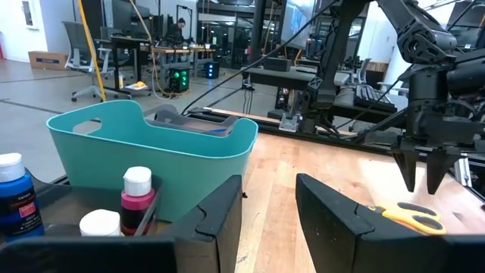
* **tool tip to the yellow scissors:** 17 inches
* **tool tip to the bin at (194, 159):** 7 inches
